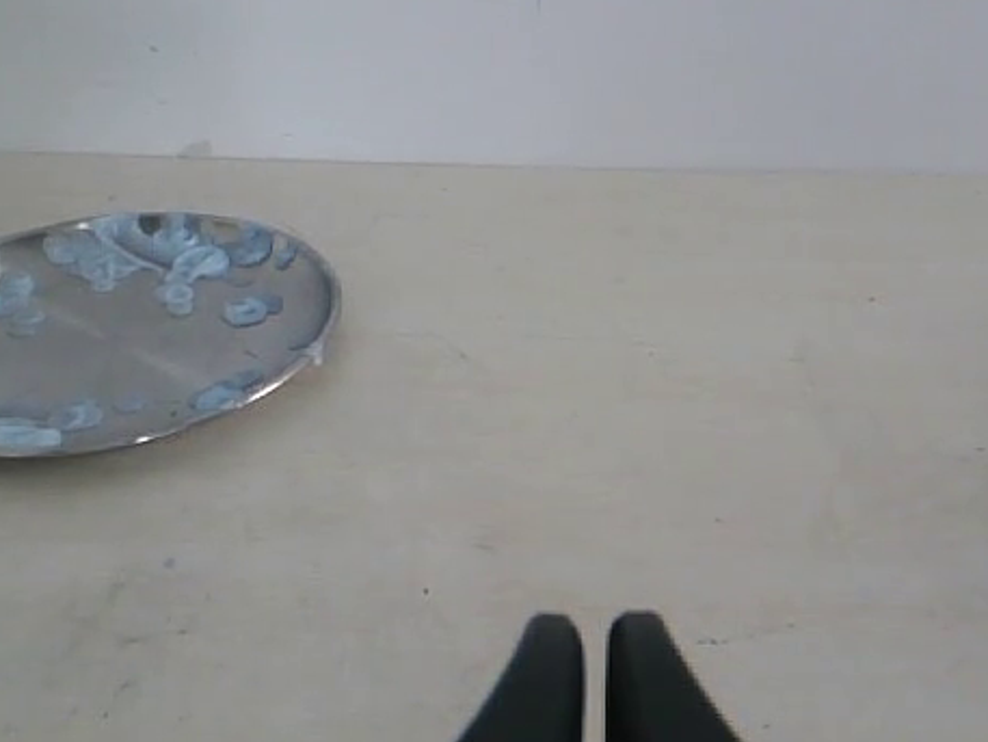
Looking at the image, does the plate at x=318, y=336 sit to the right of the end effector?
No.

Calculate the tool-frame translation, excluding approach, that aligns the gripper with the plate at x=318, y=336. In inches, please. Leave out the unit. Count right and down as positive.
[-4.8, 2.5]

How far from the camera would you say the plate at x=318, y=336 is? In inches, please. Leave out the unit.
18.4

